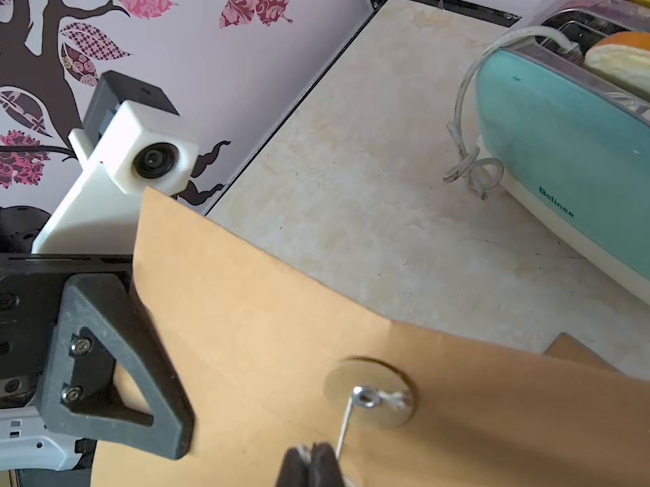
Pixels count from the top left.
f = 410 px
If the arm drove the camera straight at either of the teal toaster at column 622, row 181 or the round paper disc at column 369, row 393 at the same speed, which would leave less time to stop before impact?
the round paper disc
If a push sent the round paper disc at column 369, row 393 sliding away from the teal toaster at column 622, row 181, which direction would it head from the camera's viewpoint, left or right?
left
Moving the center of a region of interest from the round paper disc at column 369, row 393 over to the teal toaster at column 622, row 181, is the horizontal move to the left or right?
right
Suppose the round paper disc at column 369, row 393 and the teal toaster at column 622, row 181 traded spots. Would the round paper disc at column 369, row 393 then be nearer the camera than the teal toaster at column 622, row 181?
no
